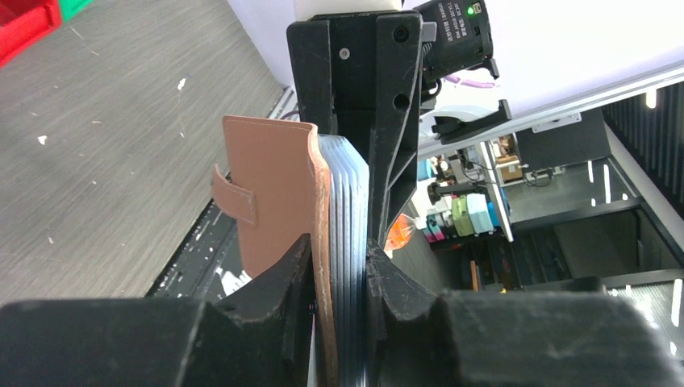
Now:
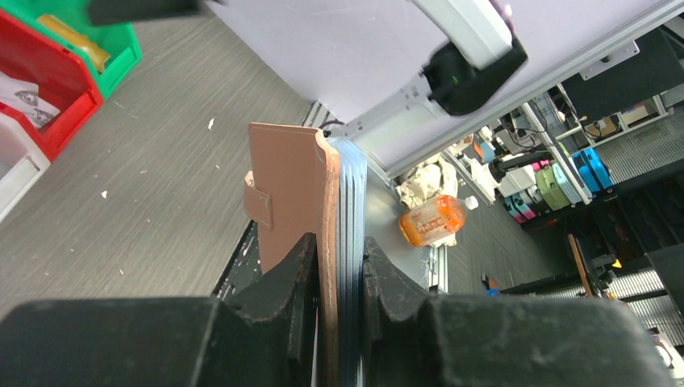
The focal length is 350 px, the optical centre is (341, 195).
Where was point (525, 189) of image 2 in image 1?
[440, 213]
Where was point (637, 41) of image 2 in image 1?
[582, 112]
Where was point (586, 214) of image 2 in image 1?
[483, 244]
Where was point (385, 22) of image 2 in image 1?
hidden
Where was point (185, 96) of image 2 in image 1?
[157, 45]
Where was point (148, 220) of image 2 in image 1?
[93, 182]
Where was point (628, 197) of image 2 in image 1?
[520, 236]
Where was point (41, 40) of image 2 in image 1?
out of view
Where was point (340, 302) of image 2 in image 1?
moved
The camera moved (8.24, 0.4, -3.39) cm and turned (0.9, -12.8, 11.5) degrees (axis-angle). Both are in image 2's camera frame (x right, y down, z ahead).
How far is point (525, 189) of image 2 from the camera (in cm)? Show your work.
In image 1: (440, 213)
Lens distortion: small
Without the rotation = (440, 213) rotated by (-0.9, 12.8, -11.5) degrees = (534, 190)
Shift in x = 534 − 525 = 9 px, too small to triangulate
Depth by eye ≈ 437.4 cm
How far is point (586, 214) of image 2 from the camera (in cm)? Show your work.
In image 1: (483, 244)
Lens distortion: small
Without the rotation = (483, 244) rotated by (-0.9, 12.8, -11.5) degrees = (594, 215)
Shift in x = 594 − 586 = 8 px, too small to triangulate
Depth by eye ≈ 453.7 cm
